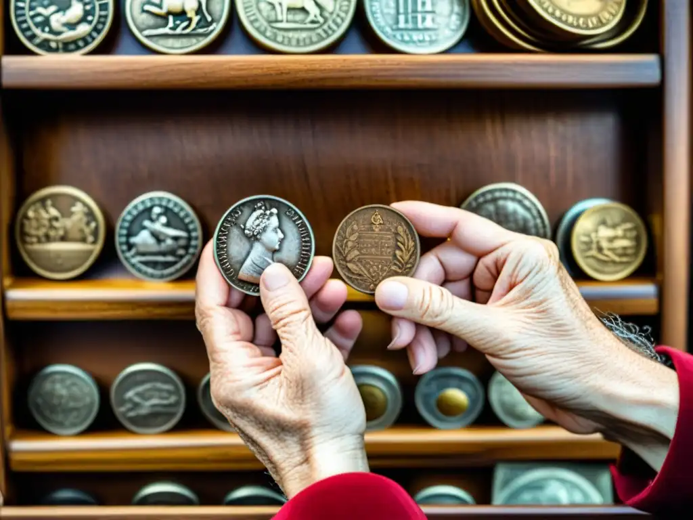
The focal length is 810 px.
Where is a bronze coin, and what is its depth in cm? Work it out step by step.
Position in the image: (375, 247)
Opposite edges: (337, 267), (413, 226)
Span in the image = sqrt((413 - 337)**2 + (267 - 226)**2) = 86 px
Physical span ~ 3.8 cm
Distance = focal length * physical span / span in the image = 810 * 3.8 / 86 = 35.8 cm
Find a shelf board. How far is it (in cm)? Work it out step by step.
Position in the image: (243, 459)
Opposite edges: (11, 451), (618, 446)
Span in the image = sqrt((618 - 11)**2 + (451 - 446)**2) = 607 px
Physical span ~ 29.7 cm
Distance = focal length * physical span / span in the image = 810 * 29.7 / 607 = 39.6 cm
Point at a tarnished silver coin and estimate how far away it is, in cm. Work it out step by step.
Position in the image: (262, 240)
Opposite edges: (214, 257), (310, 225)
Span in the image = sqrt((310 - 214)**2 + (257 - 225)**2) = 101 px
Physical span ~ 4.3 cm
Distance = focal length * physical span / span in the image = 810 * 4.3 / 101 = 34.5 cm
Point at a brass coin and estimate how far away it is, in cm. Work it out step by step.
Position in the image: (59, 232)
Opposite edges: (57, 279), (61, 185)
Span in the image = sqrt((61 - 57)**2 + (279 - 185)**2) = 94 px
Physical span ~ 4.5 cm
Distance = focal length * physical span / span in the image = 810 * 4.5 / 94 = 38.8 cm
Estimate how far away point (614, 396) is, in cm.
33.2
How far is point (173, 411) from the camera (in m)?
0.403
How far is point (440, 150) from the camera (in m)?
0.408
